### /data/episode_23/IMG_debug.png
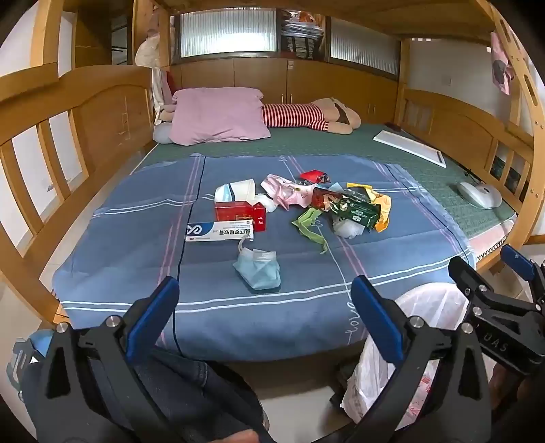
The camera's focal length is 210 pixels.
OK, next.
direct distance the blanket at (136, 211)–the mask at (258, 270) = 39.3 cm
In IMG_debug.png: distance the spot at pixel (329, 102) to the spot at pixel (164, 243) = 128.9 cm
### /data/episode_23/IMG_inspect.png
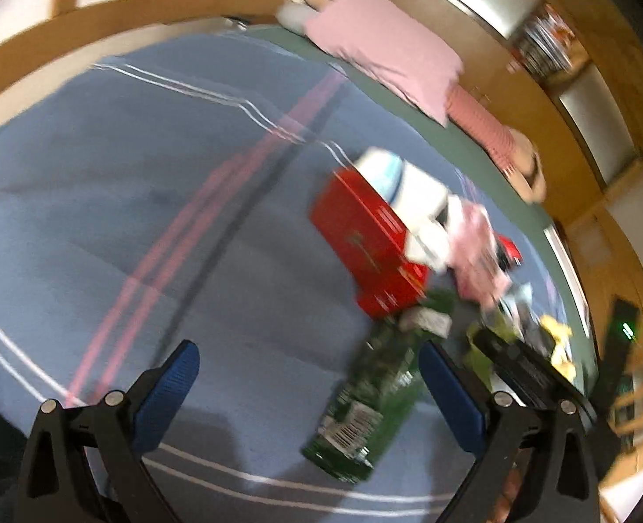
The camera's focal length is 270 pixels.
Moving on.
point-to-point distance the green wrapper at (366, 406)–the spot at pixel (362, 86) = 61.3 cm
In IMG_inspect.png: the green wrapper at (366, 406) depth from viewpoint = 13.8 cm
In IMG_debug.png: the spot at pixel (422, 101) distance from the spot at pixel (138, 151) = 203.0 cm
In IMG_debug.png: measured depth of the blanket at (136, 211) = 49.2 cm
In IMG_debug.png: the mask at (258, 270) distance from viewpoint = 31.4 cm
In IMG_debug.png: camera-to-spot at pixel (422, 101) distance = 113.0 cm
